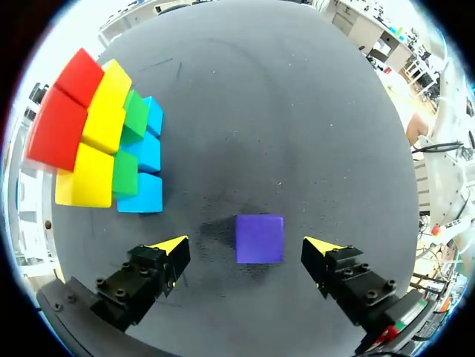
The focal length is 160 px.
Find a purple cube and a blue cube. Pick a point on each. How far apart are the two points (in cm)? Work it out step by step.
Purple cube: at (260, 232), depth ≈ 8.8 cm
Blue cube: at (147, 202), depth ≈ 10.2 cm
Gap in the image plane ≈ 8.5 cm
Depth gap = 10.2 - 8.8 = 1.4 cm
Distance = sqrt(gap in the image plane^2 + depth gap^2) = sqrt(8.5^2 + 1.4^2) = 8.6 cm
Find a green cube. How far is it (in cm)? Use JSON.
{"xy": [126, 163], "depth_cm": 8.3}
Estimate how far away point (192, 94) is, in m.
0.14
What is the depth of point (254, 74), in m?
0.15
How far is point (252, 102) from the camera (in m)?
0.14
